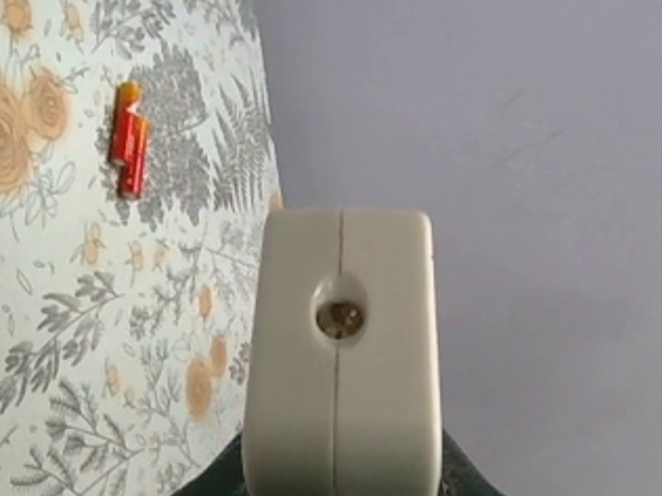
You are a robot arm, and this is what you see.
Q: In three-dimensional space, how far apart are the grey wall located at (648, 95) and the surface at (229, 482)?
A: 63.7 cm
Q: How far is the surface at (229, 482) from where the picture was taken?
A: 10.5 cm
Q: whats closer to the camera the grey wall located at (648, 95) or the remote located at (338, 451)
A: the remote
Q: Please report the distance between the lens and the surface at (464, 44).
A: 68.0 cm
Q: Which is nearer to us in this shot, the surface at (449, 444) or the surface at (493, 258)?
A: the surface at (449, 444)
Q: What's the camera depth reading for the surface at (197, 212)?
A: 51.4 cm
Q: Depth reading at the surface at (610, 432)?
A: 73.9 cm
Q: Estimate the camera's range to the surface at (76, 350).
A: 36.4 cm
